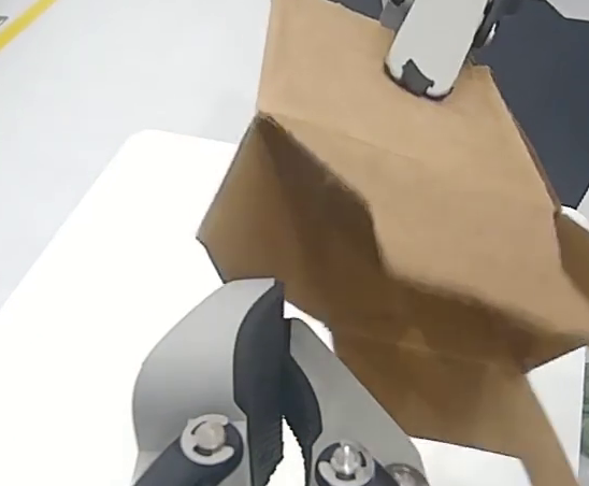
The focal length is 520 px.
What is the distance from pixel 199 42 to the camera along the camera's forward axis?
7.282ft

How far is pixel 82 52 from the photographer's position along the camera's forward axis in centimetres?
219.5

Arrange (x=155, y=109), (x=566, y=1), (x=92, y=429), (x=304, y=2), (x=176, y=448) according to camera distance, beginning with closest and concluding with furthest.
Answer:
(x=176, y=448)
(x=304, y=2)
(x=566, y=1)
(x=92, y=429)
(x=155, y=109)

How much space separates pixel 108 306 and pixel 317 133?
1.575 ft

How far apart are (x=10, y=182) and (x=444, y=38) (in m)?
1.818

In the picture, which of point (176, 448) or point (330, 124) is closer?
point (176, 448)

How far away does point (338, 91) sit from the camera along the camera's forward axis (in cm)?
14.2

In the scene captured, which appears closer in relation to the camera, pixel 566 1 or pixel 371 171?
pixel 371 171

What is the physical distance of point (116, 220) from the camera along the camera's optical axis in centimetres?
63.0

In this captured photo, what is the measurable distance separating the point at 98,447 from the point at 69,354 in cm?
11.1

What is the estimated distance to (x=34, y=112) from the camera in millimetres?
1938

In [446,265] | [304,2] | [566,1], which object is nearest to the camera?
[446,265]

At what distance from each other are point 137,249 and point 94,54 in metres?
1.870

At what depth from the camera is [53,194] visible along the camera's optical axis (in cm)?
164.5

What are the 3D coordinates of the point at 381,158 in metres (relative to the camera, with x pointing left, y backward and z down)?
(-0.021, -0.128, -0.020)

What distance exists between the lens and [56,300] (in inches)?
21.88

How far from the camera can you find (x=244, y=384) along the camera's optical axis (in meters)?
0.092

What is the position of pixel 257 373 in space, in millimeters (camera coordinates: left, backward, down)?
(7, -99, 25)

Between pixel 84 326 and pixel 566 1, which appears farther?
pixel 84 326

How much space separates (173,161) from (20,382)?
0.341m

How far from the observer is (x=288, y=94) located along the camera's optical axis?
0.438ft

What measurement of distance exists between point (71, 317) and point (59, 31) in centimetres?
216.8

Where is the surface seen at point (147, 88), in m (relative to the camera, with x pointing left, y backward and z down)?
(0.551, -2.013, -0.574)
